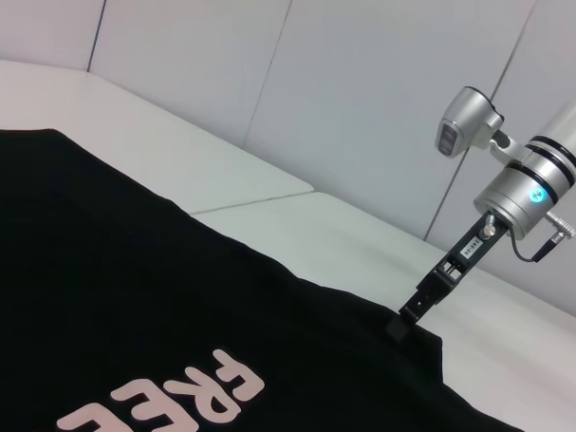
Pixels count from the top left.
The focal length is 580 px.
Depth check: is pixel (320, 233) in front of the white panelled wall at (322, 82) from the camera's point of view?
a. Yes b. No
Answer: a. Yes
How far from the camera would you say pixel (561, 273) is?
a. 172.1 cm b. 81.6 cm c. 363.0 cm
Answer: b. 81.6 cm
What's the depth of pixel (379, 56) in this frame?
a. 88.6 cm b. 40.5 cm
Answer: a. 88.6 cm
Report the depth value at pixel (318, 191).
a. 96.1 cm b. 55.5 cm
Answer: a. 96.1 cm
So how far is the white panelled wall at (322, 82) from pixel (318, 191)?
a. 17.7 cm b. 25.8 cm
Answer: a. 17.7 cm
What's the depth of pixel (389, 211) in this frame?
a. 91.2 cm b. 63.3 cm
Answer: a. 91.2 cm
